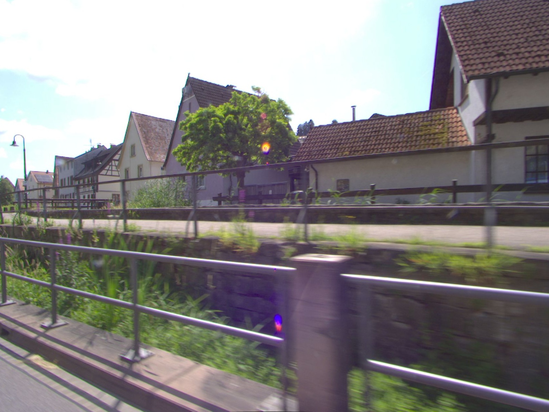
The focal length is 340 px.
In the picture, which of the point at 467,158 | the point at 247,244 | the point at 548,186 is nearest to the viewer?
the point at 247,244

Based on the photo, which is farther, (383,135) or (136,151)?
(136,151)

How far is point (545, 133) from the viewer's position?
10.6 metres

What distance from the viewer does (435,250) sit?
3.20 meters

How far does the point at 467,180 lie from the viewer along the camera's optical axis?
39.2ft

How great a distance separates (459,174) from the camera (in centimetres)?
1206

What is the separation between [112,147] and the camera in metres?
58.5

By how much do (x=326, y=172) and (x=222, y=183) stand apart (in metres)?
10.4

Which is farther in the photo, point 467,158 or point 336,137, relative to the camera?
point 336,137

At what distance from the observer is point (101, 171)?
51.9 m

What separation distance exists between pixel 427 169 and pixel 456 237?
9409 mm

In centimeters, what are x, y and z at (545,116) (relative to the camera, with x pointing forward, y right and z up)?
(1016, 798, 253)

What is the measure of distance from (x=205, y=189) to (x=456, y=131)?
55.7 feet

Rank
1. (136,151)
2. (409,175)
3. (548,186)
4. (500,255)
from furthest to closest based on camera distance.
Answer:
(136,151), (409,175), (548,186), (500,255)

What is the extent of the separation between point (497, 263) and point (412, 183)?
34.7 ft

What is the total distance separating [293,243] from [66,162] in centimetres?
7274

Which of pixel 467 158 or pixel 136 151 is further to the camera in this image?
pixel 136 151

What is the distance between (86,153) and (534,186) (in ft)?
218

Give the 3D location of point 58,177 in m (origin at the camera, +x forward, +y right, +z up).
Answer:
(69.37, -45.00, 5.64)

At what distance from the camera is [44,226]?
8.54 meters

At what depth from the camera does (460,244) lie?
3474 millimetres

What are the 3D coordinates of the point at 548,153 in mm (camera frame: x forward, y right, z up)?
(10881, 8686, 1600)

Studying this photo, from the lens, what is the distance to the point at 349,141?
1416 centimetres
